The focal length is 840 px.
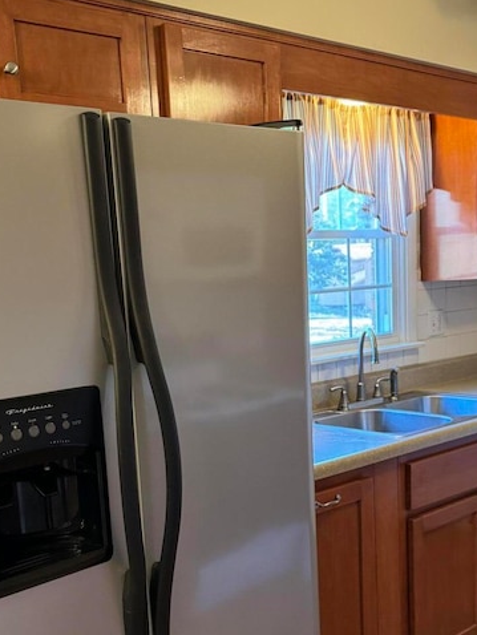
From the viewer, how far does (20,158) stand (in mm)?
1431

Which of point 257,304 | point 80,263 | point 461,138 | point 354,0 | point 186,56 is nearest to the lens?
point 80,263

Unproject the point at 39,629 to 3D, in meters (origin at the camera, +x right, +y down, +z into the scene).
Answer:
(-0.35, 0.55, 1.43)

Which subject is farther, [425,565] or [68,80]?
[425,565]

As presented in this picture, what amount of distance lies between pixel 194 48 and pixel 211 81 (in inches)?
3.8

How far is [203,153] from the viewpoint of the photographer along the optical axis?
1685mm

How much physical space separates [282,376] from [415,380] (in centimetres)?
189

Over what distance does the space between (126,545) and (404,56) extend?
2074 millimetres

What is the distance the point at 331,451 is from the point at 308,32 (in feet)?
4.11

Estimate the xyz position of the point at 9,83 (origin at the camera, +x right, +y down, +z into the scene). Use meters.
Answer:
(-0.52, -0.52, 1.97)

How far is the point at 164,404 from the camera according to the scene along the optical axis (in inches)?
61.6

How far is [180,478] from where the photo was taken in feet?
5.23

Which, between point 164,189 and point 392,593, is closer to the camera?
point 164,189

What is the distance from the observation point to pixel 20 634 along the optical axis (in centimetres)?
140

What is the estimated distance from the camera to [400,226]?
3.33 meters

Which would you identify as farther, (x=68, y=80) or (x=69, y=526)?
(x=68, y=80)

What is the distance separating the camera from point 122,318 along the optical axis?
1.53 m

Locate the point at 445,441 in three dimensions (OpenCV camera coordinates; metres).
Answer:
(0.68, 0.41, 2.72)

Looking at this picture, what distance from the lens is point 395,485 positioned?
2558 mm

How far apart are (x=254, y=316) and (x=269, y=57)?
1056 mm

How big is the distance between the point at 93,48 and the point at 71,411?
1.04 m

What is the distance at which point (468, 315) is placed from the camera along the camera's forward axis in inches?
155

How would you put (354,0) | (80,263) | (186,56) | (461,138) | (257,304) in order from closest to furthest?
(80,263) → (257,304) → (186,56) → (354,0) → (461,138)
